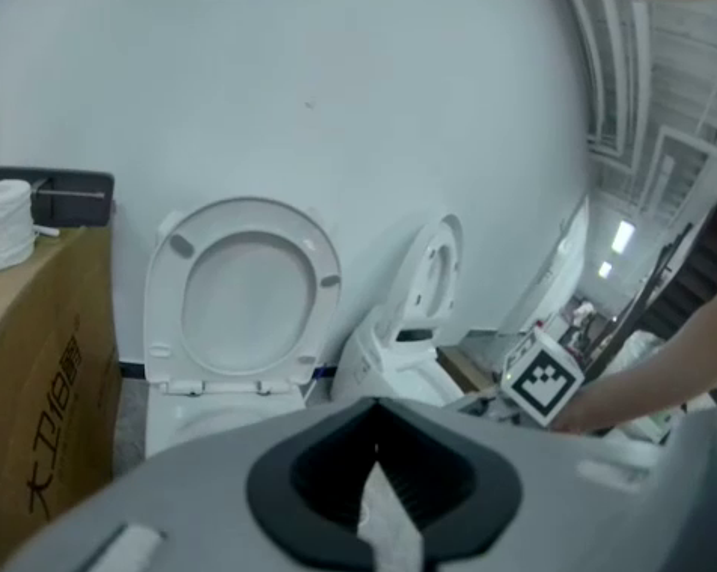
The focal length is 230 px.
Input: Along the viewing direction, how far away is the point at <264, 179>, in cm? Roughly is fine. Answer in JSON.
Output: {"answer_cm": 57}
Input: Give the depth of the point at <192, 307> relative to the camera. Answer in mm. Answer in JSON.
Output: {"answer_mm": 351}
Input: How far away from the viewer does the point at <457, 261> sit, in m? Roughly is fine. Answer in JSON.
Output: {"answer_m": 0.99}
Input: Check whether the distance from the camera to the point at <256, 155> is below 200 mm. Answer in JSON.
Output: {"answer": false}
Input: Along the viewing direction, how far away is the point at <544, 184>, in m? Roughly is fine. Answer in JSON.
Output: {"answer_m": 1.35}
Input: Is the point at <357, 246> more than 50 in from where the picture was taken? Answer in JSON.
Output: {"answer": false}
